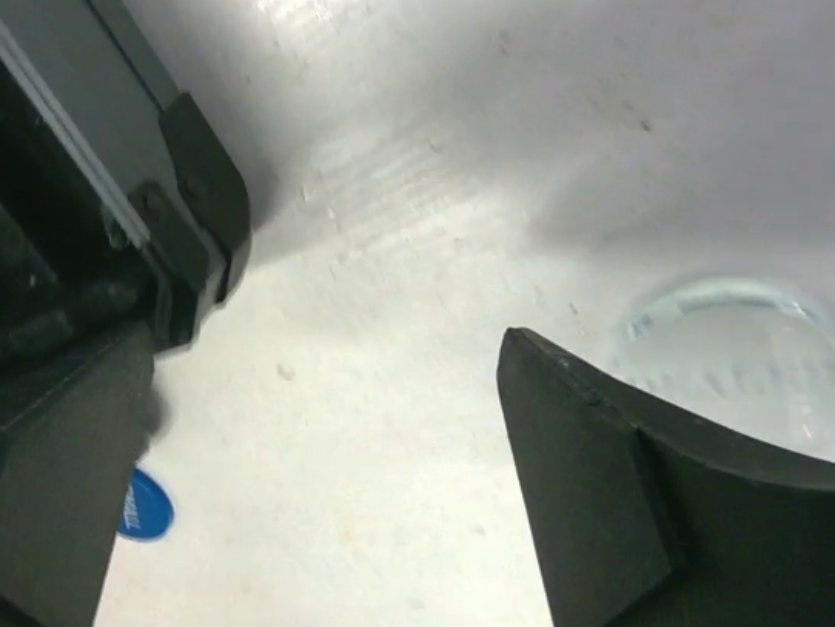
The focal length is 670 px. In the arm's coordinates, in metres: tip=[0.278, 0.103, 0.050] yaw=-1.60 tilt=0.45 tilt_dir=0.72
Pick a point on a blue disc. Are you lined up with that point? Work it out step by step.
Blue disc: pixel (148, 510)
Where the gripper would land: (374, 244)
Error right in the image ≈ -0.093 m
Error up in the image ≈ -0.148 m
Image right, in the arm's axes = (cos(yaw), sin(yaw)) = (cos(-1.60), sin(-1.60)) = (-0.029, -1.000)
Image up, in the arm's axes = (-sin(yaw), cos(yaw)) = (1.000, -0.029)
Move = error right · image right + error up · image up = -0.093 · (-0.029, -1.000) + (-0.148) · (1.000, -0.029) = (-0.145, 0.097) m
Target = tip + move = (0.278, 0.103) + (-0.145, 0.097) = (0.133, 0.200) m
Distance to move = √((-0.145)² + 0.097²) = 0.174 m
Lined up (within 0.02 m)? 0.174 ≥ 0.02, so no
